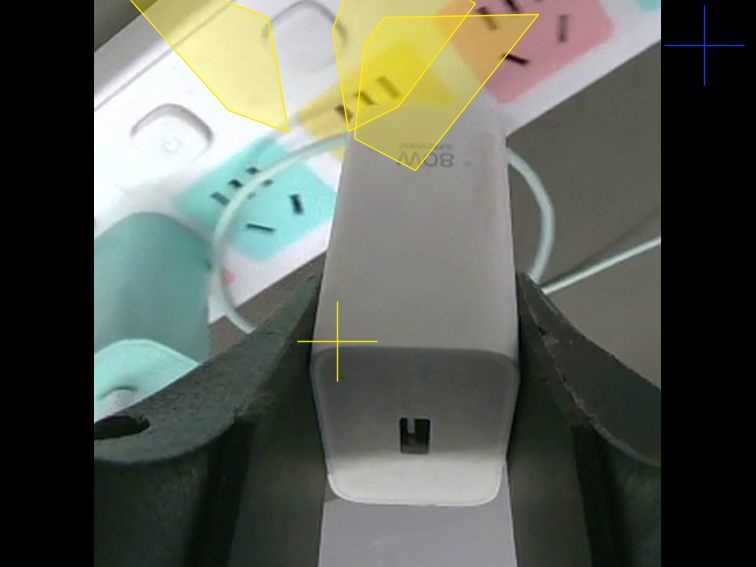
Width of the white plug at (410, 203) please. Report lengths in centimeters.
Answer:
Roughly 3.1 cm.
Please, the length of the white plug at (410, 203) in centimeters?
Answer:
7.6 cm end to end.
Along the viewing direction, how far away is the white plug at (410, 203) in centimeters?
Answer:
The depth is 13.0 cm.
